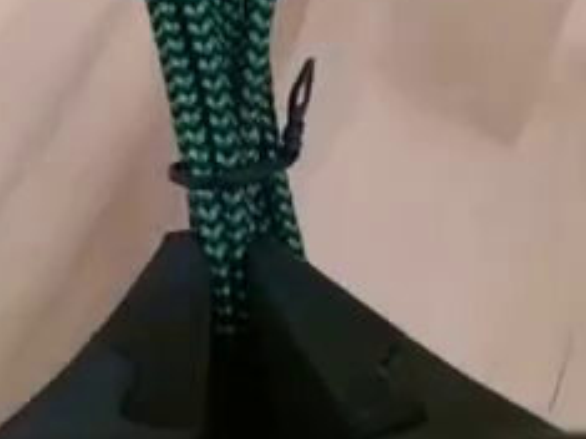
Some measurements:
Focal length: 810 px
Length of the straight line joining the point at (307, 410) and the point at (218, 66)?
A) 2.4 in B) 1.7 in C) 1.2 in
B
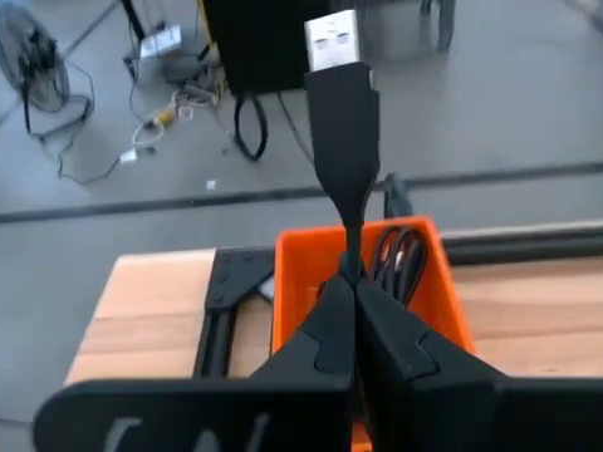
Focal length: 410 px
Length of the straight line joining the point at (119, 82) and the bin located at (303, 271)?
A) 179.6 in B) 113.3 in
B
